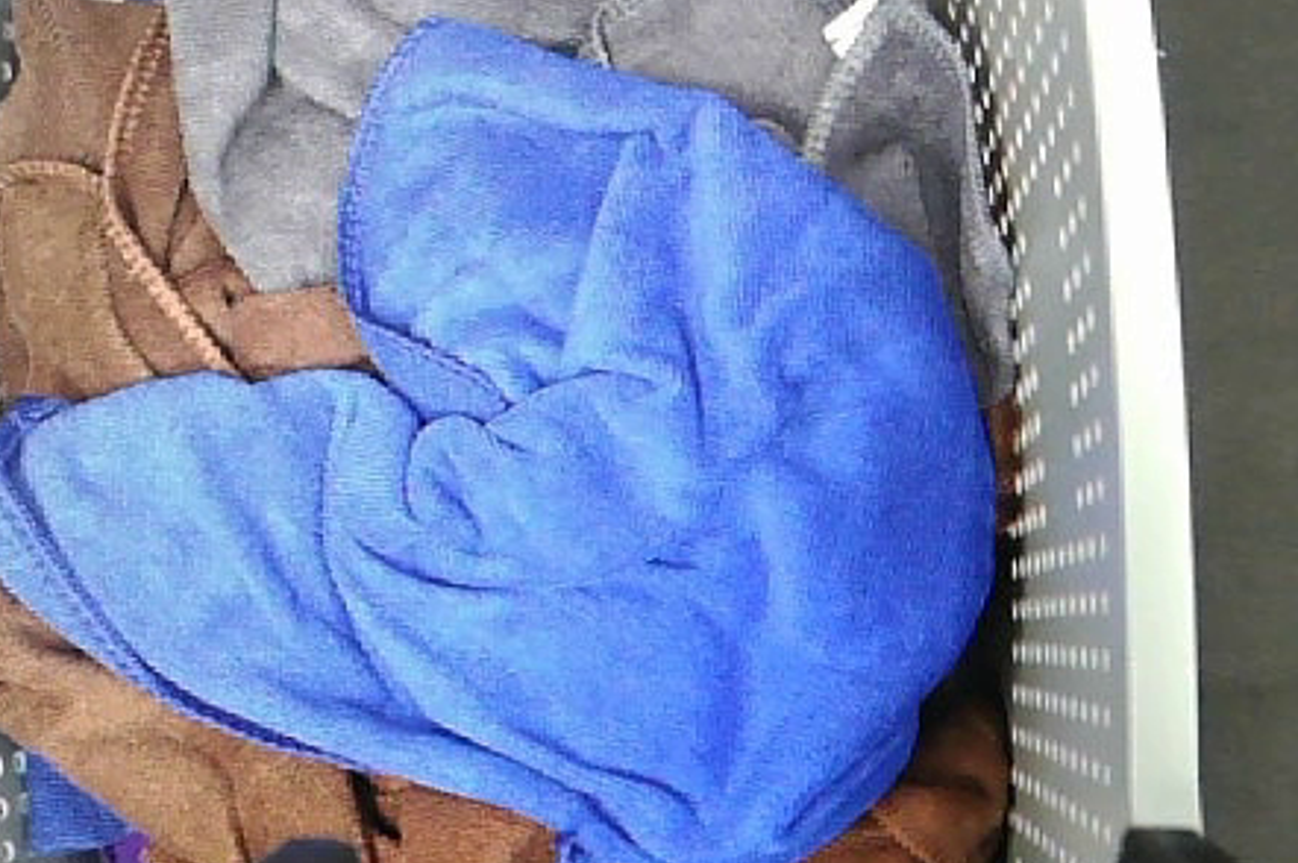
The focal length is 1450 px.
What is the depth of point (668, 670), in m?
0.343
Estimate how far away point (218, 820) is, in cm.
34.1
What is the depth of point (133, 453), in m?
0.329
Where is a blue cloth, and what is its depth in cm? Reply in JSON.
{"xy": [629, 576], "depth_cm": 33.8}
